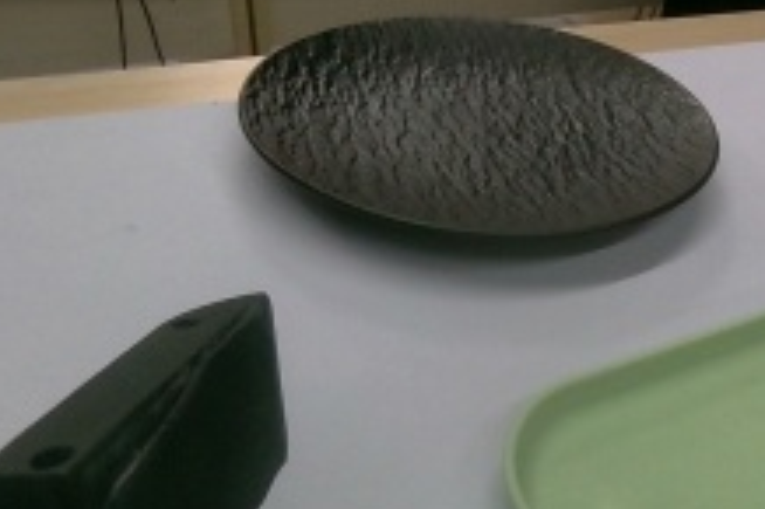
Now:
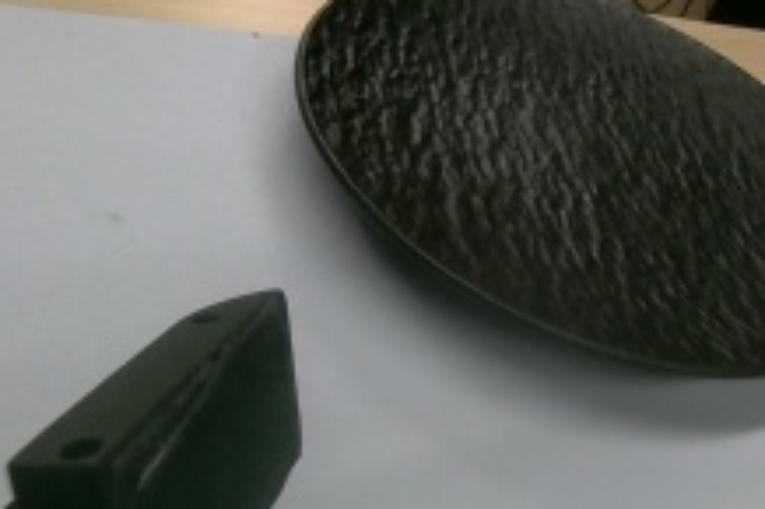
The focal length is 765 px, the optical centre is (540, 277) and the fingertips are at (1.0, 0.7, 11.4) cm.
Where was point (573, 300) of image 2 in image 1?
[457, 214]
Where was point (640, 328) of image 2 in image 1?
[509, 224]
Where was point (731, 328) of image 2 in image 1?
[583, 213]
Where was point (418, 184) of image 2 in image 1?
[338, 165]
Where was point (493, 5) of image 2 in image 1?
[392, 43]
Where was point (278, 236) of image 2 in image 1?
[247, 223]
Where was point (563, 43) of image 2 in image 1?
[453, 58]
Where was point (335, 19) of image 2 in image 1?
[266, 73]
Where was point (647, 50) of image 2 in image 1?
[524, 50]
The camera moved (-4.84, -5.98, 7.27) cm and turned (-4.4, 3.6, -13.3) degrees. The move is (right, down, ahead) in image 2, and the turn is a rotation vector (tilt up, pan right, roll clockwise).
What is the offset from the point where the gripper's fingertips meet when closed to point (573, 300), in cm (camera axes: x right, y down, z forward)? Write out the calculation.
Same point in image 1: (457, 214)
Lens distortion: small
Without the rotation = (457, 214) rotated by (4.4, -3.6, 13.3) degrees = (431, 131)
Parallax in y = 131 − 300 = -169 px
Pixels from centre = 131 − 277 = -146 px
Depth = (focal length × move down − pixels from centre × move ahead) / parallax = (765 × (-5.98) − (-146) × 7.27) / (-169) = (-4574.7 − (-1061.42)) / (-169) = -3513.28 / (-169) = 20.8 cm
Right of the camera = (x − centre x) × depth / focal length = (573 − 540) × 20.8 / 765 = 0.9 cm
Down from the camera = (y − centre y) × depth / focal length = (300 − 277) × 20.8 / 765 = 0.6 cm
From the fingertips = (right, down, depth) − fingertips = (0.9, 0.6, 20.8) − (1.0, 0.7, 11.4) = (-0.1, -0.1, 9.4) cm
Would closing now pinch that exact spot? no
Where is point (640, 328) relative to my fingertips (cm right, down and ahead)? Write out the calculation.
Same point in image 1: (509, 224)
Lens distortion: small
Without the rotation = (509, 224) rotated by (4.4, -3.6, 13.3) degrees = (481, 153)
Parallax in y = 153 − 328 = -175 px
Pixels from centre = 153 − 277 = -124 px
Depth = (focal length × move down − pixels from centre × move ahead) / parallax = (765 × (-5.98) − (-124) × 7.27) / (-175) = (-4574.7 − (-901.48)) / (-175) = -3673.22 / (-175) = 21.0 cm
Right of the camera = (x − centre x) × depth / focal length = (640 − 540) × 21.0 / 765 = 2.7 cm
Down from the camera = (y − centre y) × depth / focal length = (328 − 277) × 21.0 / 765 = 1.4 cm
From the fingertips = (right, down, depth) − fingertips = (2.7, 1.4, 21.0) − (1.0, 0.7, 11.4) = (1.7, 0.7, 9.6) cm
Would closing now pinch that exact spot? no
